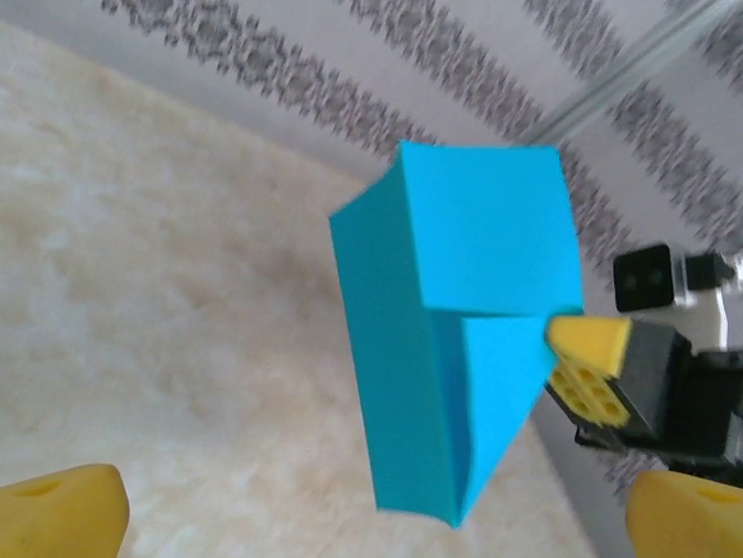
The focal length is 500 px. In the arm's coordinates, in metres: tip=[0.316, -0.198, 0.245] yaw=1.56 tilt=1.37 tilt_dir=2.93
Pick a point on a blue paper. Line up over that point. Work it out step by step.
Blue paper: at (458, 254)
Going straight down, the gripper lands: below the picture
Offset right in the picture ≈ 0.072 m
Offset up in the picture ≈ 0.162 m
Picture right, in the arm's axes = (cos(yaw), sin(yaw)) = (cos(1.56), sin(1.56)) = (0.011, 1.000)
Picture up, in the arm's axes = (-sin(yaw), cos(yaw)) = (-1.000, 0.011)
Move = offset right × picture right + offset up × picture up = 0.072 × (0.011, 1.000) + 0.162 × (-1.000, 0.011) = (-0.161, 0.074) m
Goal = tip + move = (0.316, -0.198) + (-0.161, 0.074) = (0.155, -0.124) m
Length of the move = √((-0.161)² + 0.074²) = 0.177 m
Lined up before moving (within 0.02 m)? 0.177 ≥ 0.02, so no
